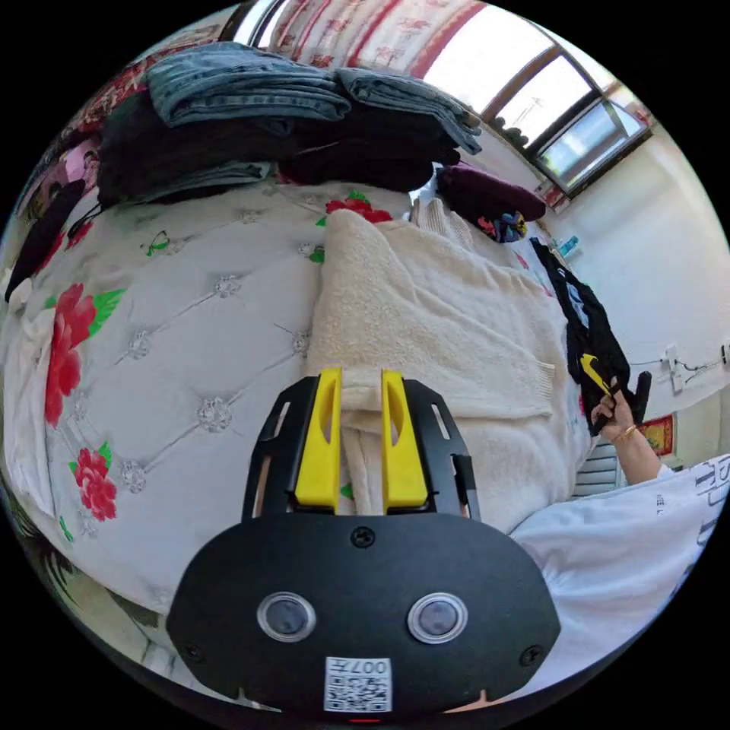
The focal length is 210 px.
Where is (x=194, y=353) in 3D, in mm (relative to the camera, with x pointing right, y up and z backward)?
(-183, 19, -180)

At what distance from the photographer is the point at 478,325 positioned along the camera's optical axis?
311 millimetres

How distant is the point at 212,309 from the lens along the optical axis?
199mm

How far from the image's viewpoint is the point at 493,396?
276 millimetres

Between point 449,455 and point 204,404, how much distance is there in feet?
0.71

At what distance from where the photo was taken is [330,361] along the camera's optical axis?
8.35 inches

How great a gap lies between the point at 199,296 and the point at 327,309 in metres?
0.16

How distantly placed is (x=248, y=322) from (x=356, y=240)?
0.512 feet

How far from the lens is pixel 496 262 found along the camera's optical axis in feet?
1.65

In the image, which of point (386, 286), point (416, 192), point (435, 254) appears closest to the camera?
point (386, 286)

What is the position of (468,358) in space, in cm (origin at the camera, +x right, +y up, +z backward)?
(14.1, 1.9, -28.2)

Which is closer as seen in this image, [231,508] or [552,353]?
[231,508]

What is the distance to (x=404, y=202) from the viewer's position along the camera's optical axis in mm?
419

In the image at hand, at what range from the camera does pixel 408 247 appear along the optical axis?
1.053 feet

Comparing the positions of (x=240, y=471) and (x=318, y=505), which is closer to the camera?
(x=318, y=505)

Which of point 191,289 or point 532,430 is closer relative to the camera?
point 191,289

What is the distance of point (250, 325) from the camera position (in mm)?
213

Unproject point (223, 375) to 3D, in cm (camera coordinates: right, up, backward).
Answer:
(-14.8, -0.3, -18.8)

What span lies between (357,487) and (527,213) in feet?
2.76

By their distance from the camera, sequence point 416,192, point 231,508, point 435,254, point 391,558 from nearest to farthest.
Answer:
point 391,558 → point 231,508 → point 435,254 → point 416,192

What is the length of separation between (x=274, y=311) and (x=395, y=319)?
141 mm

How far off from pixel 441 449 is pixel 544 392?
41.5cm

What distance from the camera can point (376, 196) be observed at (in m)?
0.39
